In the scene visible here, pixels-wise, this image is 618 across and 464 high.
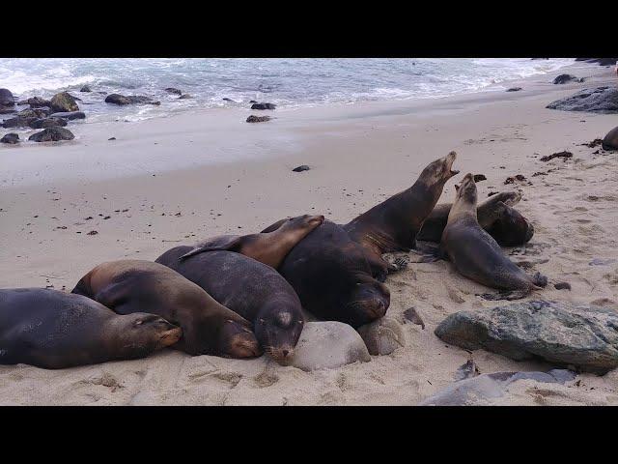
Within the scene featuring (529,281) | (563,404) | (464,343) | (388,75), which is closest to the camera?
(563,404)

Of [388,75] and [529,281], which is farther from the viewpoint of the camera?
[388,75]

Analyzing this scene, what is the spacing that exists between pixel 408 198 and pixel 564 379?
321cm

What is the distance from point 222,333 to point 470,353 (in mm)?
1727

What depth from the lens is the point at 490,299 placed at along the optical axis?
4.96 metres

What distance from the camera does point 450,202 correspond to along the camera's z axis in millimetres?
7070

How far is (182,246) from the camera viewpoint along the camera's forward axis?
5645 millimetres

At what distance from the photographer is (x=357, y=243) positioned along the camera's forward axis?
5711 millimetres

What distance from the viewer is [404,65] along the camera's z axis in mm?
25109

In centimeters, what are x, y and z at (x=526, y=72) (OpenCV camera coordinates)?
(906, -665, 2453)

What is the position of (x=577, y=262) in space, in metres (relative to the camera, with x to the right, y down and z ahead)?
(2.48, 0.28, 5.44)

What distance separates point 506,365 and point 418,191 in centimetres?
296

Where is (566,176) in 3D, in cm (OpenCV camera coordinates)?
(355, -77, 812)

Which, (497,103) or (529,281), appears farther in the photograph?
(497,103)

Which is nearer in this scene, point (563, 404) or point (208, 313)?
point (563, 404)

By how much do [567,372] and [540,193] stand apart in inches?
173

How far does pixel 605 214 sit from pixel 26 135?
11.1m

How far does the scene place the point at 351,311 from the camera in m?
4.51

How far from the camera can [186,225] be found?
686 centimetres

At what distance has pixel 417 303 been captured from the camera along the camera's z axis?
16.2 feet

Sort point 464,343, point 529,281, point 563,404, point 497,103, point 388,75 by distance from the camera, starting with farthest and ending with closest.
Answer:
point 388,75 > point 497,103 > point 529,281 > point 464,343 > point 563,404

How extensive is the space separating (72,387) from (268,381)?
3.97 ft

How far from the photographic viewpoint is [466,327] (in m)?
4.12
